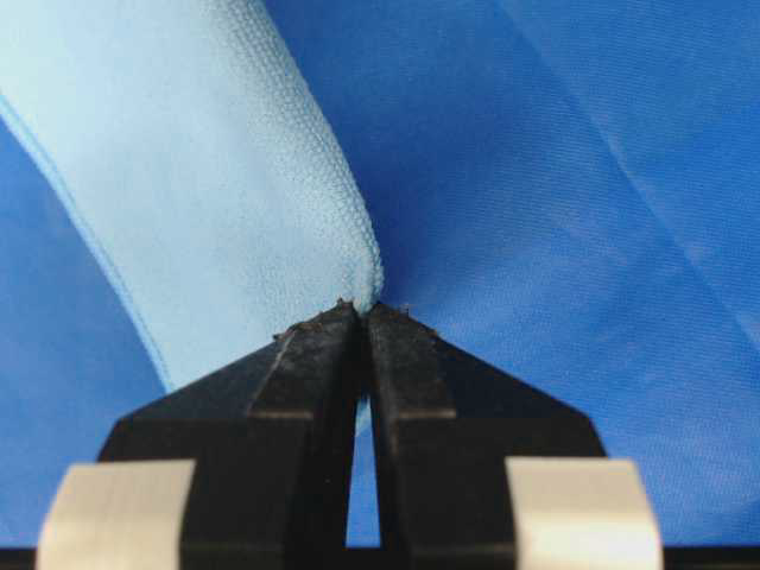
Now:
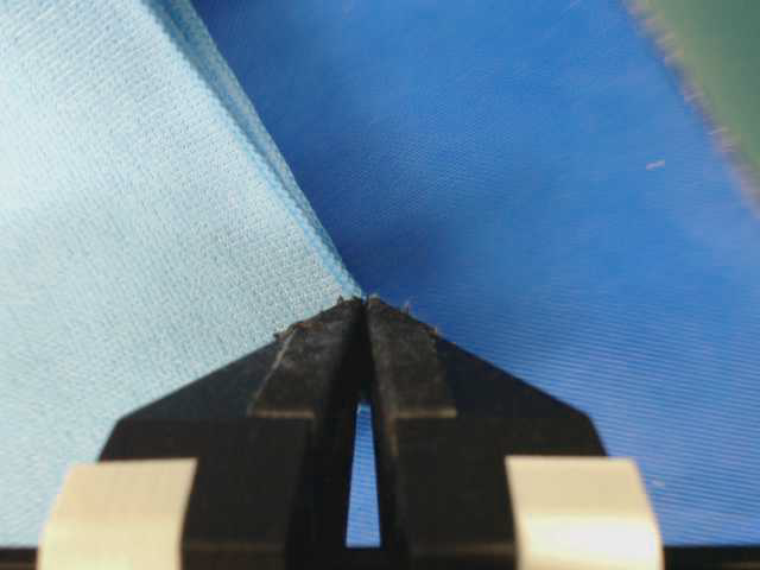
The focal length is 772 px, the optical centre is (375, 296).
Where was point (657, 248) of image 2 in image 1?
out of view
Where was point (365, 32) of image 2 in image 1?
out of view
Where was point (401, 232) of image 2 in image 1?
out of view
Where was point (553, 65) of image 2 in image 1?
out of view
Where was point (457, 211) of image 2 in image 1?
out of view
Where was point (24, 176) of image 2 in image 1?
out of view
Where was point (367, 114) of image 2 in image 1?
out of view
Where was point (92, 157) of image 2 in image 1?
out of view
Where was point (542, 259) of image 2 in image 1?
out of view
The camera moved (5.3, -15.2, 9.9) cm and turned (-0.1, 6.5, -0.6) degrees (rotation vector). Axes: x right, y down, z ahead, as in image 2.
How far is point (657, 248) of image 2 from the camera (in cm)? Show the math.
Match in image 1: out of view, so can't triangulate
Estimated depth ≈ 21.2 cm
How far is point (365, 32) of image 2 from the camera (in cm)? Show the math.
Match in image 1: out of view, so can't triangulate
Estimated depth ≈ 21.4 cm
